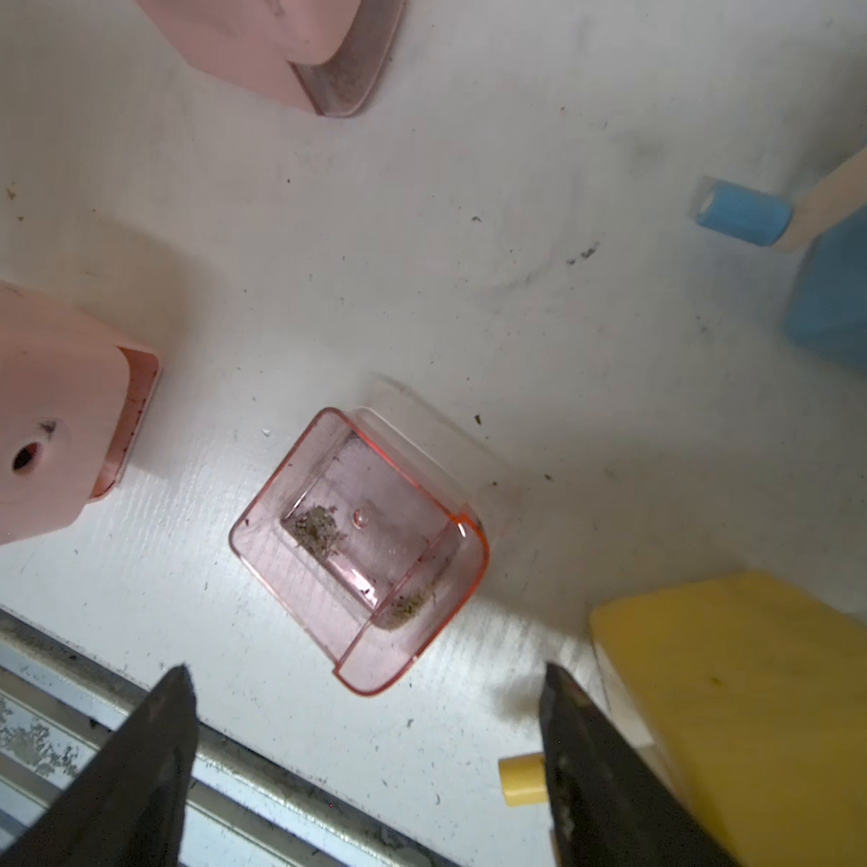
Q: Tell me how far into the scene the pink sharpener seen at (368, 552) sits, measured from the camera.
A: Estimated at 0.162 meters.
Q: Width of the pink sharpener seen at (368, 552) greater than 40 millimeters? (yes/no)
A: Yes
